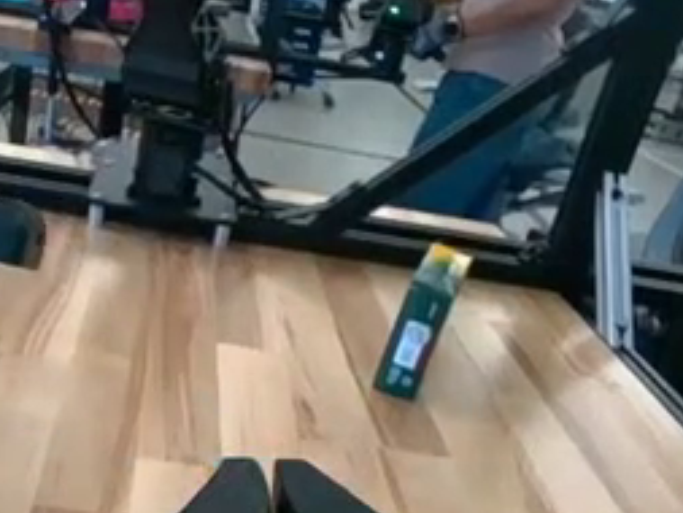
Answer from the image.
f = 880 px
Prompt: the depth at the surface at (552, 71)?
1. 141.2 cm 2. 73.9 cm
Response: 2

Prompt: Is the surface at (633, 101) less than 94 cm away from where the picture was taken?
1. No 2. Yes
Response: 2

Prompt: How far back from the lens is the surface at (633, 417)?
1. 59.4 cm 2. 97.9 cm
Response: 1

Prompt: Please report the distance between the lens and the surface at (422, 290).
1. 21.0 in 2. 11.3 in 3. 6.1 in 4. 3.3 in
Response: 1

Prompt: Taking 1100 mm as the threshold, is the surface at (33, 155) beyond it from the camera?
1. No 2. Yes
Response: 1

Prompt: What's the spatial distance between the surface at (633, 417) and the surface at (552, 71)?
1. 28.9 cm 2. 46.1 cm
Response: 1

